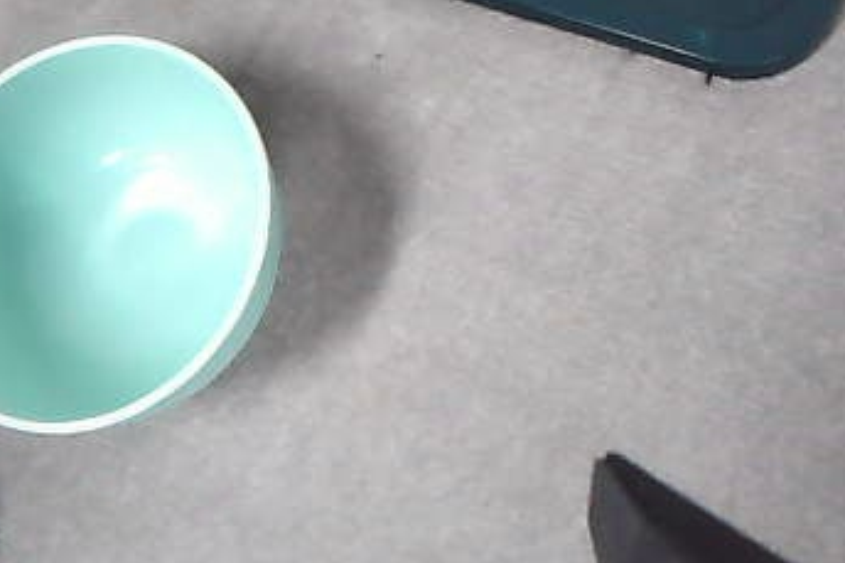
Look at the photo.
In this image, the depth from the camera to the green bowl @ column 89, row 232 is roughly 374mm.
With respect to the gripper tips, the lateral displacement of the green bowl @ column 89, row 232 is 69mm left.
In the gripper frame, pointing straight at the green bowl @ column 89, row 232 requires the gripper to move down.
